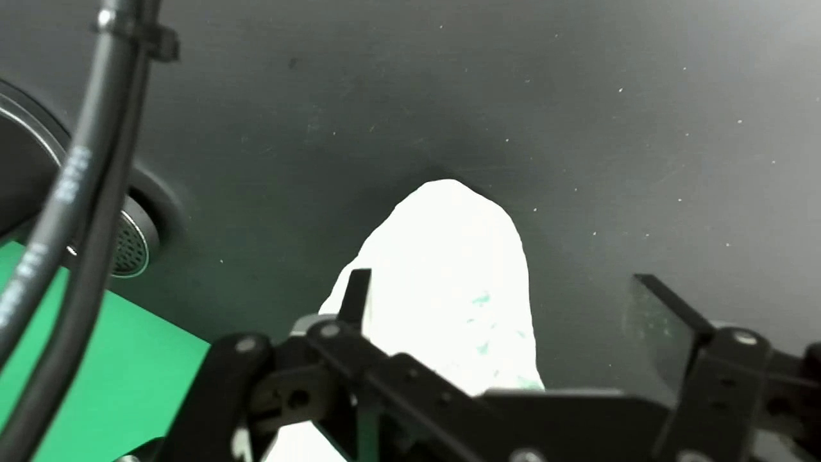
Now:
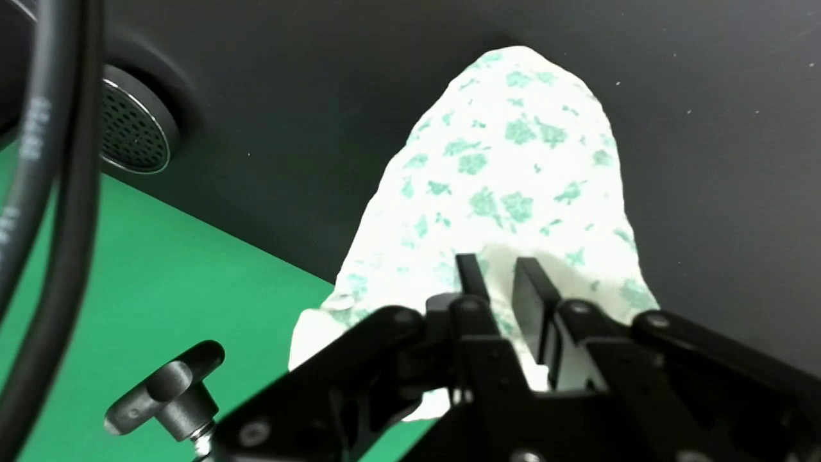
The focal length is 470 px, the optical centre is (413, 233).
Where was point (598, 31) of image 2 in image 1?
[514, 169]
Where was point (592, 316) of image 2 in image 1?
on the gripper
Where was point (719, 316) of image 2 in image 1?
hidden
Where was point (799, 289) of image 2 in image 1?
hidden
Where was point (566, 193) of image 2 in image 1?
[473, 299]
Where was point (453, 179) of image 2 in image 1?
[385, 286]
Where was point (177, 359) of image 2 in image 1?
[129, 454]
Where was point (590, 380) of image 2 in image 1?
on the gripper
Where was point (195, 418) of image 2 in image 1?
out of view
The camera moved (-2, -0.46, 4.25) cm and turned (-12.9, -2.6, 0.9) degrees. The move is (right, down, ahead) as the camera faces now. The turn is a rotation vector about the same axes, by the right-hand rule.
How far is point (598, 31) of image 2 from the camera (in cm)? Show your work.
Same point in image 1: (514, 169)
Lens distortion: small
With the camera's turn undone = (514, 169) rotated by (12.9, 2.6, -0.9) degrees = (541, 52)
Disparity in x = 541 - 598 = -57 px
Pixels from centre = 541 - 413 = 128 px
Depth = (focal length · move right - pixels from centre · move ahead) / disparity = (470 · (-2) - 128 · 4.25) / (-57) = (-940 - 544) / (-57) = -1484 / (-57) = 26.0 cm
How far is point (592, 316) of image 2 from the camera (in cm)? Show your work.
Same point in image 1: it moves with the camera, so can't triangulate
Depth by eye ≈ 12.4 cm
